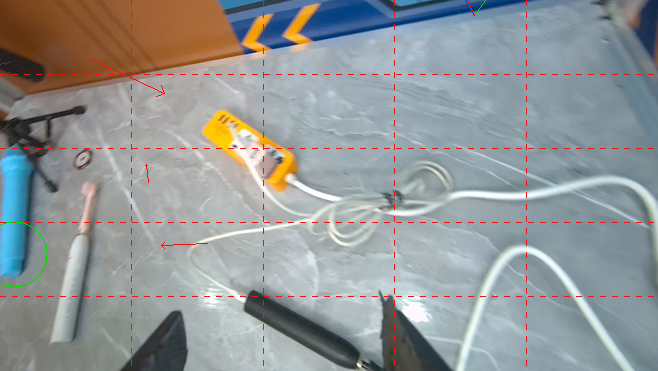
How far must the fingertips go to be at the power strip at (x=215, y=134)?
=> 39.6 centimetres
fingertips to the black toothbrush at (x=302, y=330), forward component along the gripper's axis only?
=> 15.2 centimetres
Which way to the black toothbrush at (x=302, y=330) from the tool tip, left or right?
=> right
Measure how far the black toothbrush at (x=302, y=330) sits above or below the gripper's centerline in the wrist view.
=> down 21.8 centimetres
